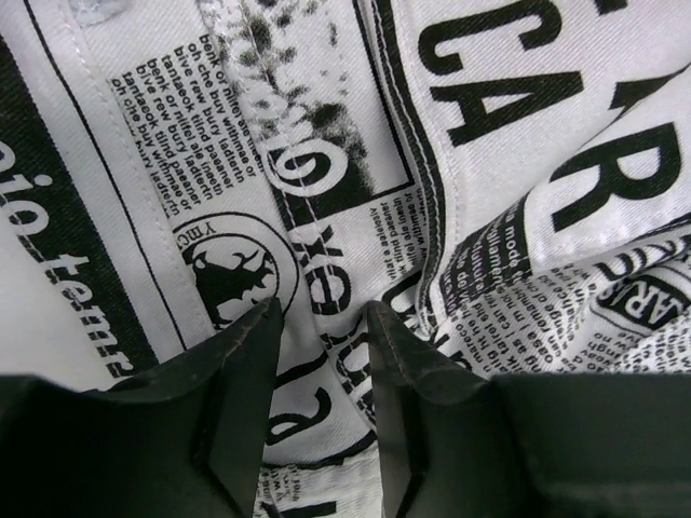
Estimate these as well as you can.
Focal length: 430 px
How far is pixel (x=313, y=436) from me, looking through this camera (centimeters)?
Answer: 16.5 cm or so.
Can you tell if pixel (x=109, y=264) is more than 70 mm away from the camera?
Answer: Yes.
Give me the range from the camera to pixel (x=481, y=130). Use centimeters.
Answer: Approximately 12.5 cm.
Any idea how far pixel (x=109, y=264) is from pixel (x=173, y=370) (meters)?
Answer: It comes to 0.064 m.
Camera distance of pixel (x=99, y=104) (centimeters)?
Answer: Approximately 11.3 cm.
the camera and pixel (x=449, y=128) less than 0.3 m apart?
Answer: Yes.
